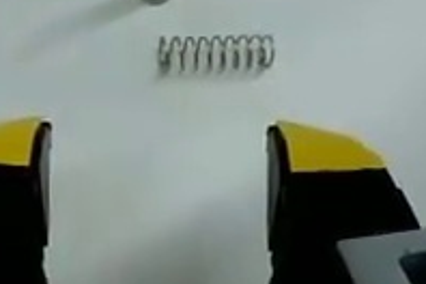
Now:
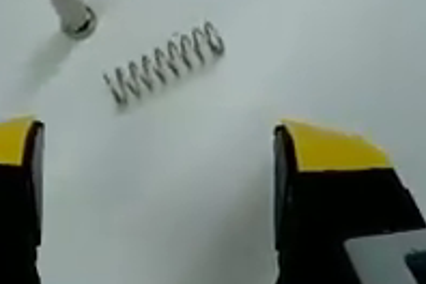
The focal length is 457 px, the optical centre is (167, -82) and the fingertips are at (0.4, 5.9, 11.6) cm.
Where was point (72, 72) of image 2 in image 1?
[130, 26]
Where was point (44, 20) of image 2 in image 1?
out of view
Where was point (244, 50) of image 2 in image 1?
[288, 73]
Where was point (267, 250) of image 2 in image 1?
[264, 250]
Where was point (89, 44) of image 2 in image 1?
[155, 11]
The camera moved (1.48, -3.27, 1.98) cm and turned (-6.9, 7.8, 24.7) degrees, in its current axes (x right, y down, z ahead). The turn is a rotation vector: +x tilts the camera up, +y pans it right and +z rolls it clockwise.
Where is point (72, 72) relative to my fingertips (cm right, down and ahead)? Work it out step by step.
Same point in image 1: (130, 26)
Lens distortion: significant, but it mostly cancels in the depth
Without the rotation = (130, 26) rotated by (6.9, -7.8, -24.7) degrees = (107, -10)
Disparity in y = -10 − 72 = -82 px
Pixels from centre = -10 − (-82) = 72 px
Depth = (focal length × move down − pixels from centre × move ahead) / disparity = (457 × (-3.27) − 72 × 1.98) / (-82) = (-1494.39 − 142.56) / (-82) = -1636.95 / (-82) = 20.0 cm
Right of the camera ≈ -4.4 cm
Down from the camera ≈ 7.1 cm
From the fingertips = (right, down, depth) − fingertips = (-4.4, 7.1, 20.0) − (0.4, 5.9, 11.6) = (-4.8, 1.2, 8.4) cm
If I closed now, would that point be between the fingertips? no
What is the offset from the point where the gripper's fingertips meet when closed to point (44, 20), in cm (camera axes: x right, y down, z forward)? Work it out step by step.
Same point in image 1: out of view, so can't triangulate
Estimated depth ≈ 21.2 cm
Right of the camera ≈ -6.0 cm
Down from the camera ≈ 4.9 cm
From the fingertips = (right, down, depth) − fingertips = (-6.0, 4.9, 21.2) − (0.4, 5.9, 11.6) = (-6.4, -1.0, 9.6) cm
If I closed now, would that point be between the fingertips? no
